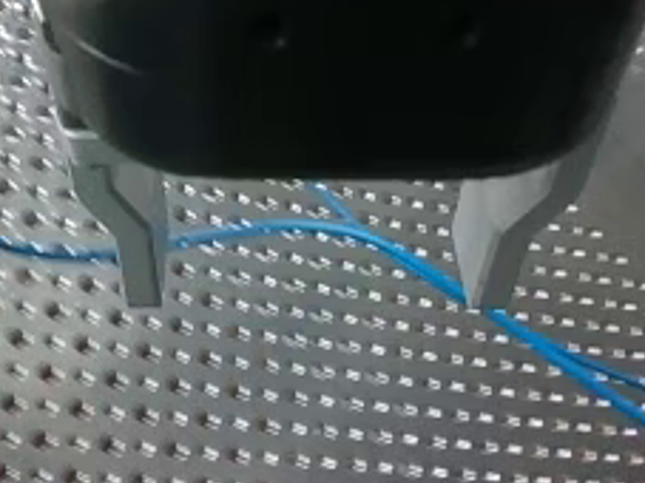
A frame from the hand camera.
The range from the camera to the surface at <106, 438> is 36.7 centimeters.
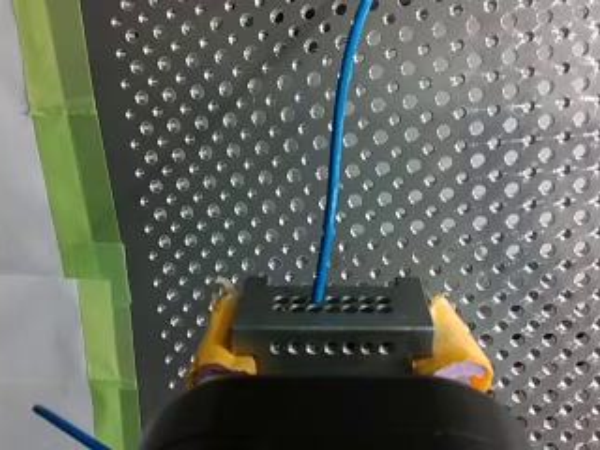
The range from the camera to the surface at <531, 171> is 35.1 centimeters.
